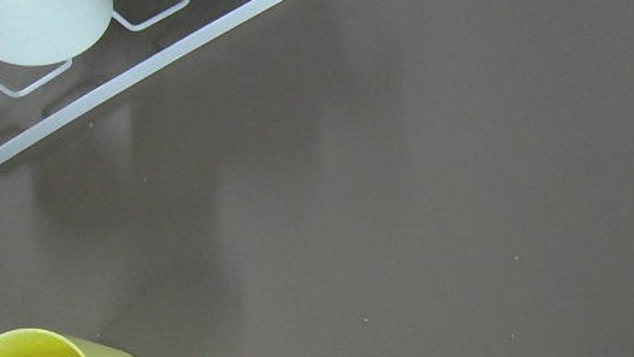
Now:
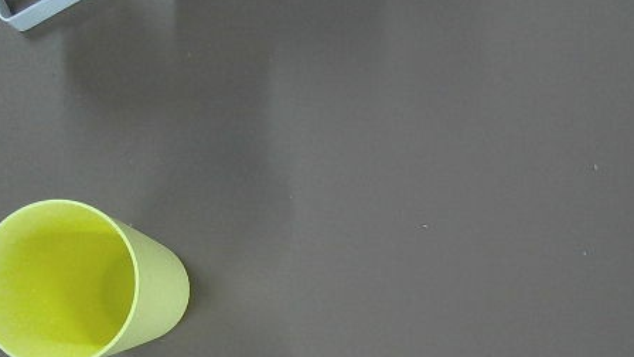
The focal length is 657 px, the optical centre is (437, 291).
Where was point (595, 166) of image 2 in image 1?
[515, 256]
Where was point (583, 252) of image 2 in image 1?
[510, 335]
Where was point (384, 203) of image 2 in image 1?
[327, 301]
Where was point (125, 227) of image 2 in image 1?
[86, 344]
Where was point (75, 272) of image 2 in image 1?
out of view
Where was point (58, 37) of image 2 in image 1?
[26, 170]
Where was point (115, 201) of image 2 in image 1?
[82, 316]
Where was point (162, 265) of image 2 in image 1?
out of view
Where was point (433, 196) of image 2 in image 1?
[371, 292]
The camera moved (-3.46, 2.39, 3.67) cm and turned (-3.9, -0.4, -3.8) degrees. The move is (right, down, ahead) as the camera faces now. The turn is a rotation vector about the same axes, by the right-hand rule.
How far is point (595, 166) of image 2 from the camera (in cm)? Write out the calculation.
Same point in image 1: (515, 256)
Lens distortion: small
Corrected for the turn = (515, 256) rotated by (3.9, 0.4, 3.8) degrees = (524, 216)
Parallax in x = 524 - 595 = -71 px
Pixels from centre = 524 - 437 = 87 px
Depth = (focal length * move right - pixels from centre * move ahead) / parallax = (657 * (-3.46) - 87 * 3.67) / (-71) = (-2273.22 - 319.29) / (-71) = -2592.51 / (-71) = 36.5 cm
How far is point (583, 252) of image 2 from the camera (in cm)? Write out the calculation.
Same point in image 1: (510, 335)
Lens distortion: small
Corrected for the turn = (510, 335) rotated by (3.9, 0.4, 3.8) degrees = (513, 295)
Parallax in x = 513 - 583 = -70 px
Pixels from centre = 513 - 437 = 76 px
Depth = (focal length * move right - pixels from centre * move ahead) / parallax = (657 * (-3.46) - 76 * 3.67) / (-70) = (-2273.22 - 278.92) / (-70) = -2552.14 / (-70) = 36.5 cm
